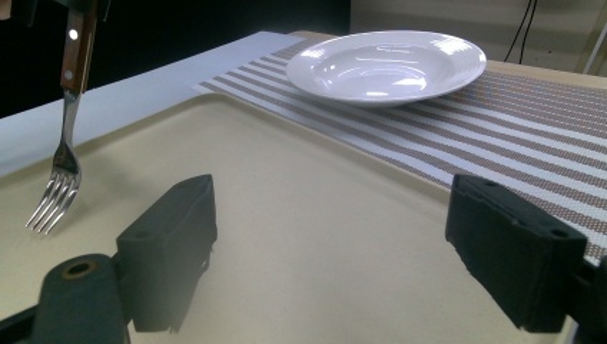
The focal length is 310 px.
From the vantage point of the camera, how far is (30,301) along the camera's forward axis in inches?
7.25

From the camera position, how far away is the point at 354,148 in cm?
27.6

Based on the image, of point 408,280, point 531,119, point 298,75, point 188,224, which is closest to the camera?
point 188,224

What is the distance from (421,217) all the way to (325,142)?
104mm

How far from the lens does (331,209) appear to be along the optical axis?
217mm

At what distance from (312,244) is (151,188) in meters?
0.151

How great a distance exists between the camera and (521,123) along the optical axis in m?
0.277

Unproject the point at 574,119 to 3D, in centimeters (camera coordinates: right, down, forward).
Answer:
(24.1, -4.7, 27.3)

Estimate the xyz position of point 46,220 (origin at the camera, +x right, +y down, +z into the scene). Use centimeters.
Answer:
(-19.3, 3.6, 23.2)

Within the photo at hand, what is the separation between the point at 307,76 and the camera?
353 mm

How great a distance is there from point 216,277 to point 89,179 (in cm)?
17.8

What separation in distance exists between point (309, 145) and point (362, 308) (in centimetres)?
15.5

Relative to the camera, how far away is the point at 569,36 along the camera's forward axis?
3.642 ft

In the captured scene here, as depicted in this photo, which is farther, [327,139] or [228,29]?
[228,29]

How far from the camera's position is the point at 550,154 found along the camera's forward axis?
24.0 cm

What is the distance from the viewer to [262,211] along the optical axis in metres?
0.223
